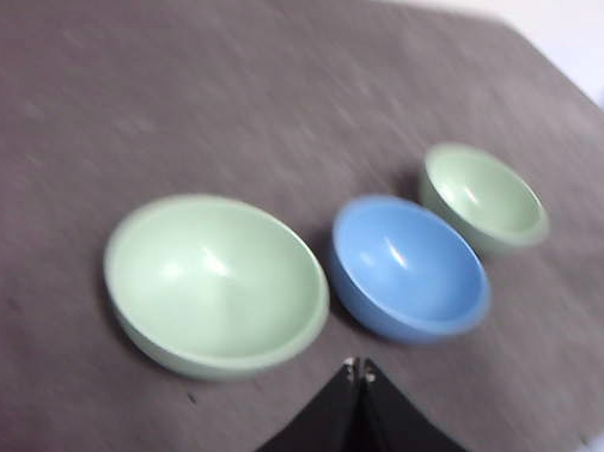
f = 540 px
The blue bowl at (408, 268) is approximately 13.5cm in width.
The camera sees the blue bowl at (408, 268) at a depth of 49.6cm.
